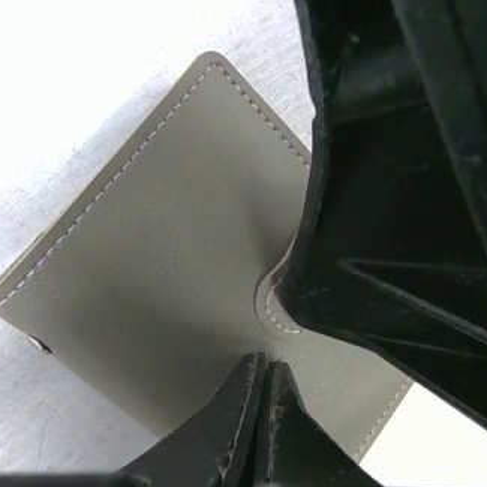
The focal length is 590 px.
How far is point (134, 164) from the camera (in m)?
0.13
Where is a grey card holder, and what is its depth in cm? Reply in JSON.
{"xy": [146, 289], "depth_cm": 13.5}
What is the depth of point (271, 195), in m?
0.15
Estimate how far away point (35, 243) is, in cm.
12.3
